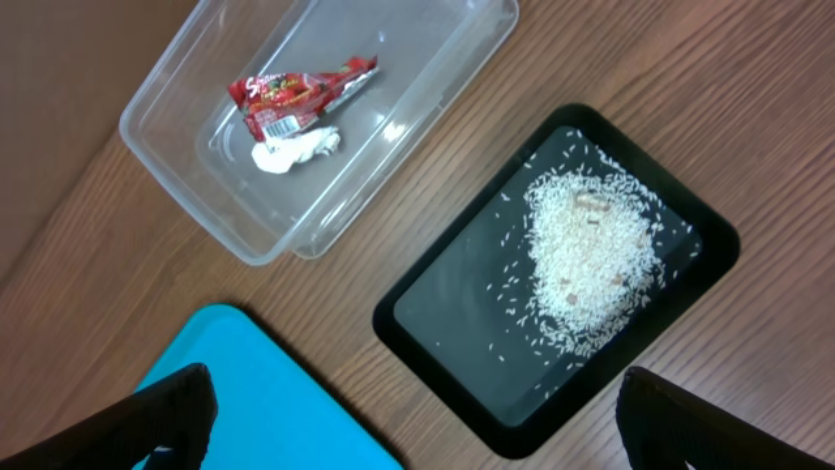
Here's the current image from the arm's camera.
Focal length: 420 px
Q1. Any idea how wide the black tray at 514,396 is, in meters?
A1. Probably around 0.201 meters.

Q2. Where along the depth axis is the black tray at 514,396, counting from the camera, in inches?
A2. About 16.0 inches from the camera.

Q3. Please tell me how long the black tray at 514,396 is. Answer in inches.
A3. My estimate is 11.5 inches.

